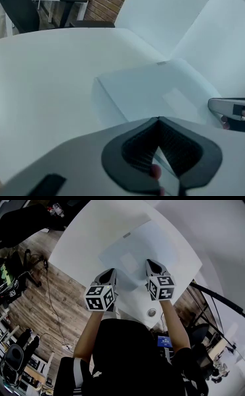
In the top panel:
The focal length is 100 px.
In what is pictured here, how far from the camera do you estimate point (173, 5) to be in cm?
27.9

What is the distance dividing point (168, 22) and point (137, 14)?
18.4 centimetres

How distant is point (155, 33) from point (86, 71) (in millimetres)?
401

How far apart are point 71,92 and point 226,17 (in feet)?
2.565

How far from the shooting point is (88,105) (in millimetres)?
182

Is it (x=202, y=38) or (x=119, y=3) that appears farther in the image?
(x=119, y=3)

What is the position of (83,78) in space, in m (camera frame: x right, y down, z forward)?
(-0.080, -0.036, 0.206)

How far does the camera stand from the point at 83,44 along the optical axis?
0.265 meters

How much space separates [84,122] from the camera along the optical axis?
0.545ft

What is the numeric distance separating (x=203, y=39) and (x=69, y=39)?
67.6cm

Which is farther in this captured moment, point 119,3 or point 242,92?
point 119,3

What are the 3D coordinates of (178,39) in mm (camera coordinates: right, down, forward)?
(248, -270, 355)

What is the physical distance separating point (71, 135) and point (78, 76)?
0.362ft

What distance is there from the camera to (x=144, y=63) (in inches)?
12.80

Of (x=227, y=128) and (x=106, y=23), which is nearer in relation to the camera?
(x=227, y=128)

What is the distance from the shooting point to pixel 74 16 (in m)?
0.911

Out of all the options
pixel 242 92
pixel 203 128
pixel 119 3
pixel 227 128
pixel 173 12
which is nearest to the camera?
pixel 203 128

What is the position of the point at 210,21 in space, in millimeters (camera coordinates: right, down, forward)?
(486, -424, 308)

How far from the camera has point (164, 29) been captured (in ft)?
1.210

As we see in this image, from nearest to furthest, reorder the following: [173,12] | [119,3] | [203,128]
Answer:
[203,128], [173,12], [119,3]

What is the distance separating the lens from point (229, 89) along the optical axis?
43.5 cm

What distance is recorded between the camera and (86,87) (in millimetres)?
199

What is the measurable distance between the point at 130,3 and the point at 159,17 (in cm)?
19.7
